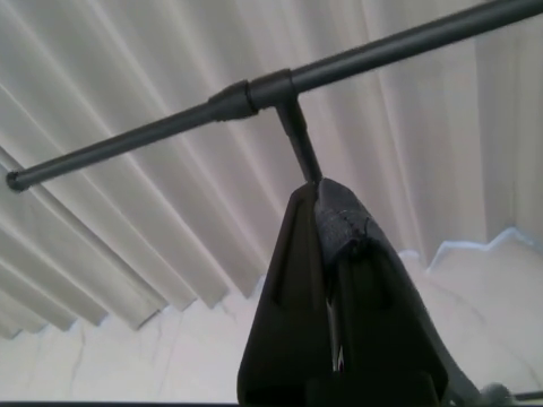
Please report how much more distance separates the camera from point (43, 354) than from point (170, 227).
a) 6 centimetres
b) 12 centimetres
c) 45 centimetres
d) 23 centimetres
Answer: c) 45 centimetres
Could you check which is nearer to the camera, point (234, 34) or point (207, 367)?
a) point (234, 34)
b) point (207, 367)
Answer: a) point (234, 34)
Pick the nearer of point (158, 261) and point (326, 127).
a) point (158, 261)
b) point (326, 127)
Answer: b) point (326, 127)
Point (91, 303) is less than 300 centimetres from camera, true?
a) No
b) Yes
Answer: b) Yes
